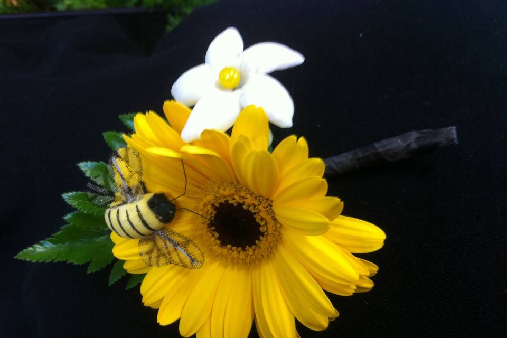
the pollen ring on daisy at (238, 224) z-depth (m): 0.175
depth to the white stephanotis flower at (235, 84) (m): 0.161
distance camera to the decorative bumble bee at (146, 215) (m): 0.151
camera depth of the serrated green leaf at (65, 250) (m): 0.195
which nearer the dark stem wrap at (392, 150) vs the spot at pixel (118, 119): dark stem wrap at (392, 150)
depth reading for the spot at pixel (46, 284) (m): 0.236
